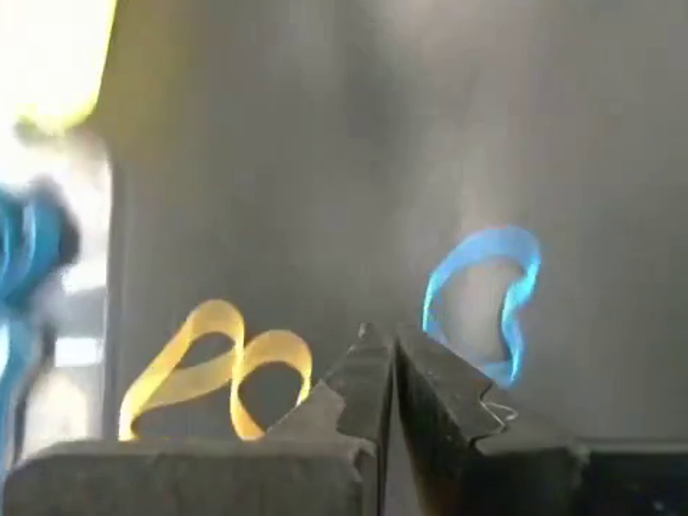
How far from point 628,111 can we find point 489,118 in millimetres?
62

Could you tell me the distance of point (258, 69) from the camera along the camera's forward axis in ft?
0.78

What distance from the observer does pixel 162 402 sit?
217 millimetres

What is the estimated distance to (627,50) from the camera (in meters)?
0.21

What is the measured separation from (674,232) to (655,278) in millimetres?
22

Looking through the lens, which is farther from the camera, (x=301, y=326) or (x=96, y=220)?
(x=96, y=220)

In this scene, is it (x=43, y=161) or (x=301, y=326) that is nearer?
(x=301, y=326)

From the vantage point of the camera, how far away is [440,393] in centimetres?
7.0

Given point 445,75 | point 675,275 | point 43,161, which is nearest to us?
point 675,275

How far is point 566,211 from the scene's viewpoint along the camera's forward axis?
0.672 ft

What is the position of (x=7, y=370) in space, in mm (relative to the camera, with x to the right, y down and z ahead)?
(-161, 54, 221)

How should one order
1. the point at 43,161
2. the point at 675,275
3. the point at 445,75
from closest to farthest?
1. the point at 675,275
2. the point at 445,75
3. the point at 43,161

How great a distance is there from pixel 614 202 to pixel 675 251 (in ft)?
0.11

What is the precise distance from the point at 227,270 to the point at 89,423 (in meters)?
0.10

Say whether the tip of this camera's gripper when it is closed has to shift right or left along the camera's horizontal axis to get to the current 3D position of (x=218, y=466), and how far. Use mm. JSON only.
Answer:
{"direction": "left", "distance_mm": 21}

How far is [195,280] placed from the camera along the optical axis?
0.23m

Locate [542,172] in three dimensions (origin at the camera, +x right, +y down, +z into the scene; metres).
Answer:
(0.090, -0.039, 0.209)

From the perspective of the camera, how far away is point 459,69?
22.3cm

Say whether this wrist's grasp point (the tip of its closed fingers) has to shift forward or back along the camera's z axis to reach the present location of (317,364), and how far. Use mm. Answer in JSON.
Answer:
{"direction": "forward", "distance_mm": 101}

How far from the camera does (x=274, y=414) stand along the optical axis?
209 millimetres

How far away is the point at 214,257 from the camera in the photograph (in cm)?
22.6

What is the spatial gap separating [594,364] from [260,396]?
0.15m

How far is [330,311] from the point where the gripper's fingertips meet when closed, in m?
0.10

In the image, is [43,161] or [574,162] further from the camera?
[43,161]

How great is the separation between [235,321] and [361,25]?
0.16 m

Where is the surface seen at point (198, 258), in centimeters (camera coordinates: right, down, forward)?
(-7.1, 0.0, 22.7)

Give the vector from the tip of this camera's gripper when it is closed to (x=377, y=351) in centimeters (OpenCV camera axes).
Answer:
(-0.5, -0.2, -2.2)
